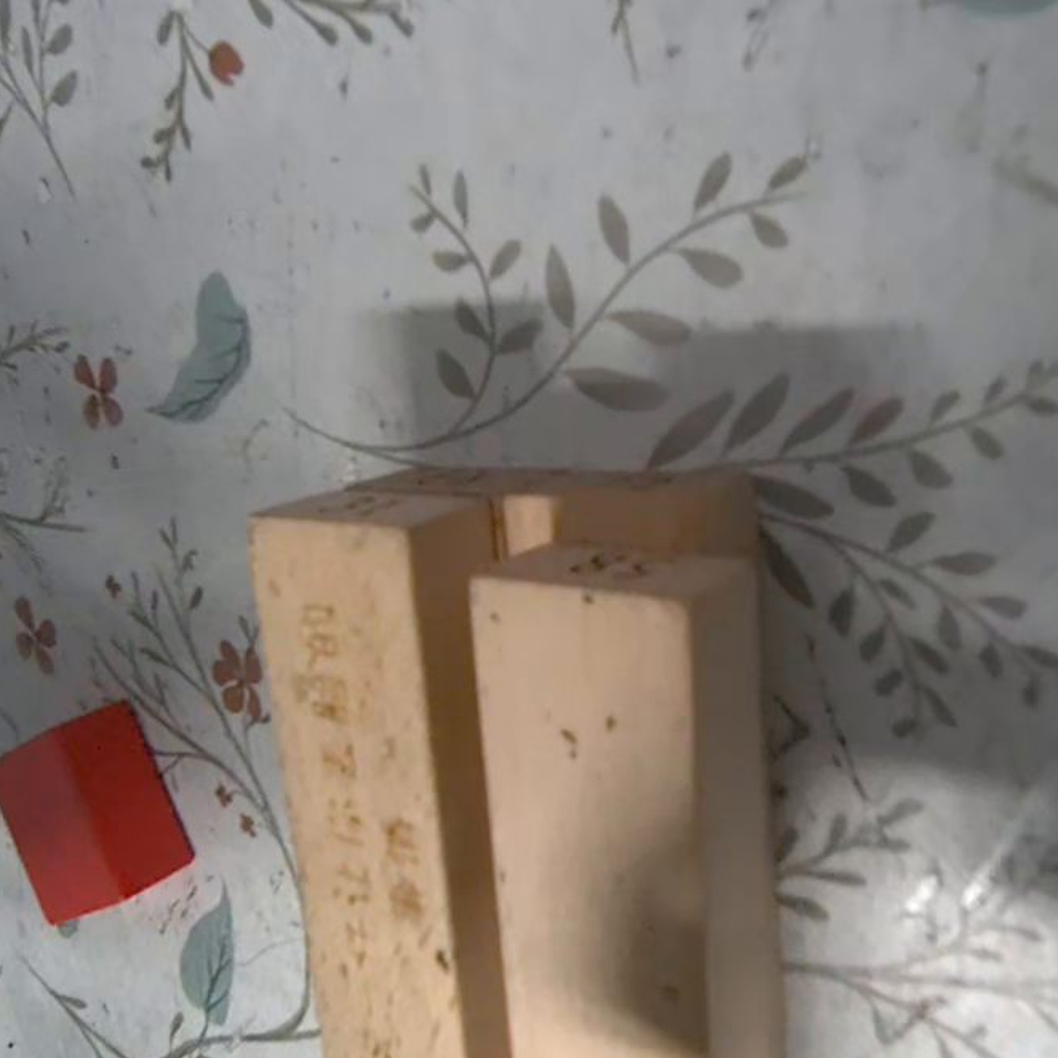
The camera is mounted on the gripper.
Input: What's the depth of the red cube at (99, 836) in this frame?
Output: about 18.1 centimeters
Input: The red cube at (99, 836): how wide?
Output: about 2.9 centimeters
